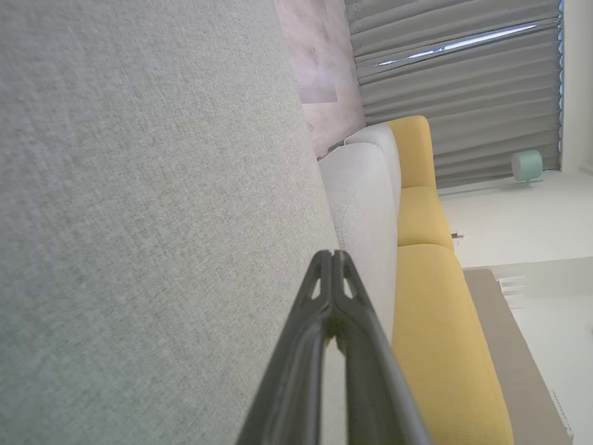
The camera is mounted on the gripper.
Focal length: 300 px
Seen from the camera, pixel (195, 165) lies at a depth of 17 centimetres.
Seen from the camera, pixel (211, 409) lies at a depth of 16 centimetres.
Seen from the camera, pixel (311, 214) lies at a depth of 33 centimetres.
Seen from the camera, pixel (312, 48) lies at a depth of 179 centimetres.
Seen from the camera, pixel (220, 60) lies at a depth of 21 centimetres.
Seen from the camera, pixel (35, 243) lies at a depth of 11 centimetres.
